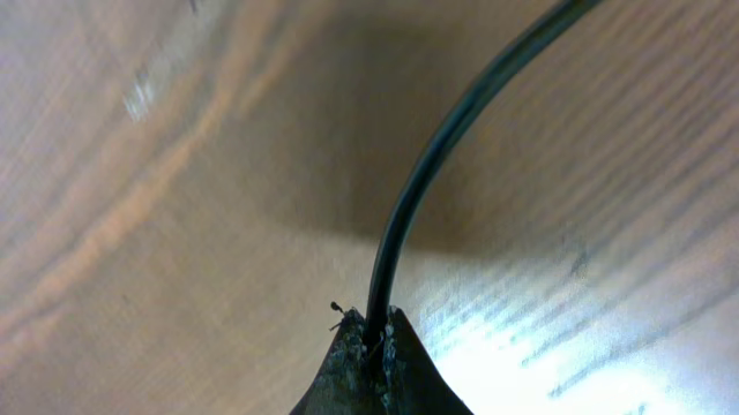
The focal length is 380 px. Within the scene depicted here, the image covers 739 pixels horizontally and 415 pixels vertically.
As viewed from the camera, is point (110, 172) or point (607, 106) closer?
point (607, 106)

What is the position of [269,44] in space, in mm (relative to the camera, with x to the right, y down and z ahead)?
(-40, -68, 156)

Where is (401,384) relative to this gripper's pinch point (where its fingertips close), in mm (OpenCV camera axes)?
(6, -7, -36)

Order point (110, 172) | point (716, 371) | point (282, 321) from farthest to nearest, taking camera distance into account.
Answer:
point (110, 172), point (282, 321), point (716, 371)

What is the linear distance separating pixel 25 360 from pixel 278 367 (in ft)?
0.531

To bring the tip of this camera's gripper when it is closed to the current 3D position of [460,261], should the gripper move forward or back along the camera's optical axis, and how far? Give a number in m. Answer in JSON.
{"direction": "forward", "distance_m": 0.046}

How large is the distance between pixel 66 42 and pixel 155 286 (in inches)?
5.18

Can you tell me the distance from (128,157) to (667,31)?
0.731ft

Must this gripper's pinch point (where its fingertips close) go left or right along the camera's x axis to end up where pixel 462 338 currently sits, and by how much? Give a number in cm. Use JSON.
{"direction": "right", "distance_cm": 3.7}

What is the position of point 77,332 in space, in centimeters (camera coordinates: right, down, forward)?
(-15.4, 6.8, 19.9)

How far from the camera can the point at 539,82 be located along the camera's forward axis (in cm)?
12.9

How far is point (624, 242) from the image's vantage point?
0.125m

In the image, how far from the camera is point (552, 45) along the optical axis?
127 millimetres

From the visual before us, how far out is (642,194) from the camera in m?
0.123

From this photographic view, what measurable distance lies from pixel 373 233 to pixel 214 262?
77 mm

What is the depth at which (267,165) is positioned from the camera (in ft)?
0.526

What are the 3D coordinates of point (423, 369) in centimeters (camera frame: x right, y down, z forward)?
(1.0, 2.8, 6.4)

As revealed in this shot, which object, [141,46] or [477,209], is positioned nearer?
[477,209]

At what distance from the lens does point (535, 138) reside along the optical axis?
0.131 meters

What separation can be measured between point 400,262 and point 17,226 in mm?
215

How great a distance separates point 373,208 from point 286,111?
0.055 meters

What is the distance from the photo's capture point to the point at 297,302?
16.1 centimetres

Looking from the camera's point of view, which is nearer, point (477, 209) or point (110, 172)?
point (477, 209)

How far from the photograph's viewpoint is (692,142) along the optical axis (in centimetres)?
11.8

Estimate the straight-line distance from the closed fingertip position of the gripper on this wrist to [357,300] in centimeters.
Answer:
5.9

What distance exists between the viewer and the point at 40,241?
20.2 centimetres

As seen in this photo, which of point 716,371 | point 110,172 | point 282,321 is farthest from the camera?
point 110,172
